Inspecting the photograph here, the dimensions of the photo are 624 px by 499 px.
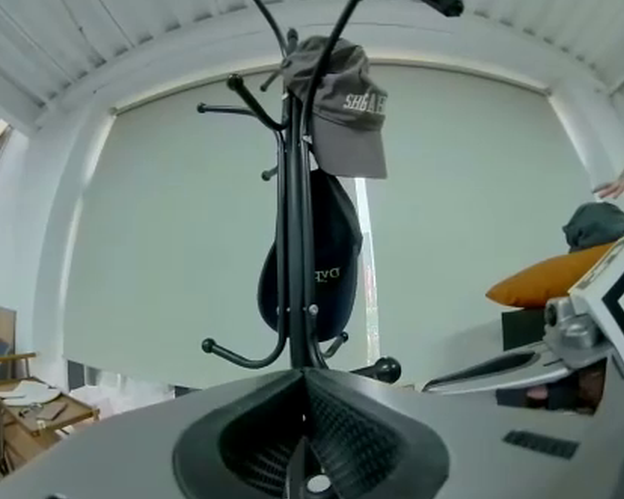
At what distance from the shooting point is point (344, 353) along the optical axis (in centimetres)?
81.6

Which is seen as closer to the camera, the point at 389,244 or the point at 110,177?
the point at 389,244

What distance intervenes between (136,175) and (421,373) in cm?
177.2

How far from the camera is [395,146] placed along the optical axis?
106.2 cm

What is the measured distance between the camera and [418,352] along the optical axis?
79.4 centimetres

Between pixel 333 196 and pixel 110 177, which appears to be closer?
pixel 333 196

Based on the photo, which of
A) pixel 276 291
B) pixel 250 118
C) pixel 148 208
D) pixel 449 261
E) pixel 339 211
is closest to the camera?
pixel 276 291

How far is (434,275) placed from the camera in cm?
87.5

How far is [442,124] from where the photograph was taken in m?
1.093

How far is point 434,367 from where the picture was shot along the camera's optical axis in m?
0.769

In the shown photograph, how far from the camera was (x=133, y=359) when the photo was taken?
0.842 meters

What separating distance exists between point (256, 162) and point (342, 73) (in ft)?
2.826

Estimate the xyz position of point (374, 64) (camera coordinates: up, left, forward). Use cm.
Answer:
(120.5, -40.9, 123.8)

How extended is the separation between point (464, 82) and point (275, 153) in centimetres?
136.9

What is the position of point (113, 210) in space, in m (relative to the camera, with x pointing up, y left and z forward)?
(0.248, 1.153, 1.068)

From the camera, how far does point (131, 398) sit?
33.82 inches

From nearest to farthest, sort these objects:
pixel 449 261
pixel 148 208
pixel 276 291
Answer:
pixel 276 291 < pixel 449 261 < pixel 148 208

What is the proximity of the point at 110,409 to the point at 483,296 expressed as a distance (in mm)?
1965

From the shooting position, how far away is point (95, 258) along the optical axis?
3.254 feet

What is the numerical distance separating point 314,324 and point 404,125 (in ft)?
4.036

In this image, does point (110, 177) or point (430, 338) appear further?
point (110, 177)

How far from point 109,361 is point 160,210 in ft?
2.747

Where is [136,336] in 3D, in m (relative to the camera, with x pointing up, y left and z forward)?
(-0.408, 0.837, 0.869)
